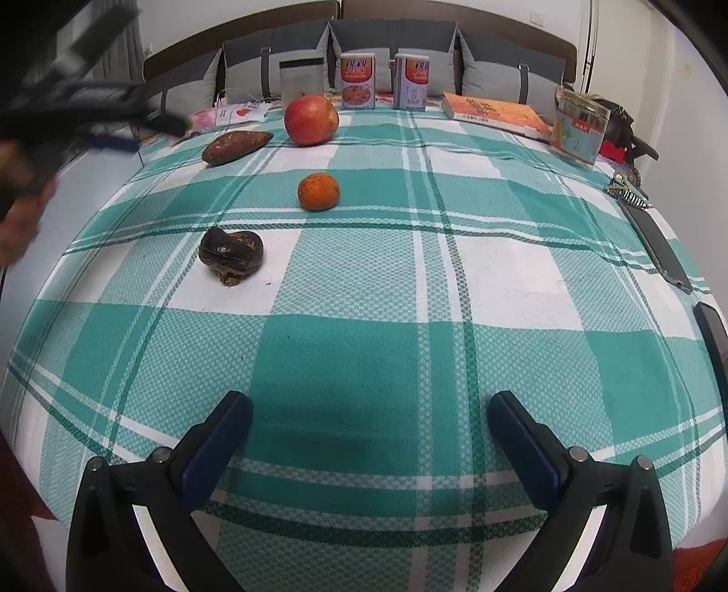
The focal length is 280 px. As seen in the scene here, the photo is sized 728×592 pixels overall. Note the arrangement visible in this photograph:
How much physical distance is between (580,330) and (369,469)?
139 mm

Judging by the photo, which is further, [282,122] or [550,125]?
[550,125]

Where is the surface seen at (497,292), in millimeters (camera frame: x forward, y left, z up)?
(148, -74, 12)

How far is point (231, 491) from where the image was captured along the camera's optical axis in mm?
85

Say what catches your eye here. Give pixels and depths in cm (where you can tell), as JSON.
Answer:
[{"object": "red apple", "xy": [312, 119], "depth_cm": 25.7}, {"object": "brown sweet potato", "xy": [237, 146], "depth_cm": 26.6}, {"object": "book", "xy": [496, 116], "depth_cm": 37.8}, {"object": "dark brown lumpy fruit", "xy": [231, 255], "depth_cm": 13.8}, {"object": "clear jar", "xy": [301, 81]}, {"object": "printed box", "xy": [579, 132]}]

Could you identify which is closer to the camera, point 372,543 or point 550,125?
point 372,543

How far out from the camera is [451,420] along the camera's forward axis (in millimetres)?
106

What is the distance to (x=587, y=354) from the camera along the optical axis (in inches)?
4.75

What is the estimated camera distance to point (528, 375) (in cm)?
11.7

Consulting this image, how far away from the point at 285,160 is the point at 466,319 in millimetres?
256

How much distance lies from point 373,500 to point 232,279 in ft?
0.452

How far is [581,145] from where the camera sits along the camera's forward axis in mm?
286

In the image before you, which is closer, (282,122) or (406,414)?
(406,414)

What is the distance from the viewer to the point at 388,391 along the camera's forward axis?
0.374ft

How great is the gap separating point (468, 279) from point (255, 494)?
0.151 m

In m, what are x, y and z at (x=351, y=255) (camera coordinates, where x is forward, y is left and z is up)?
(0.165, 0.009, 0.035)

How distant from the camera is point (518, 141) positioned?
13.60 inches

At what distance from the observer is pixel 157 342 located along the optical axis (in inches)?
4.97
